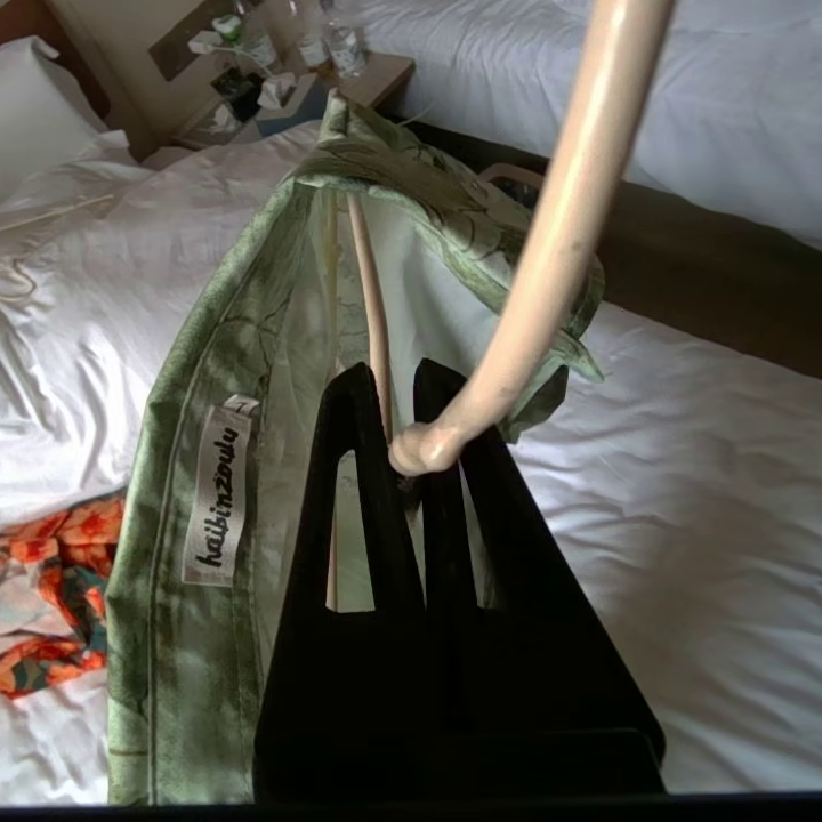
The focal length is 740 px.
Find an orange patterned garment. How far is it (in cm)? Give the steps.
Pixel: (14, 606)
Opposite edges: (12, 527), (65, 681)
Span in pixels = sqrt((65 - 12)**2 + (681 - 527)**2) = 163 px
Real span ~ 22.8 cm
Depth = focal length * real span / span in pixels = 740 * 22.8 / 163 = 103.5 cm
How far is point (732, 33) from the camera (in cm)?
122.1
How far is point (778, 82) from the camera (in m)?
1.167
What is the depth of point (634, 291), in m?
1.775
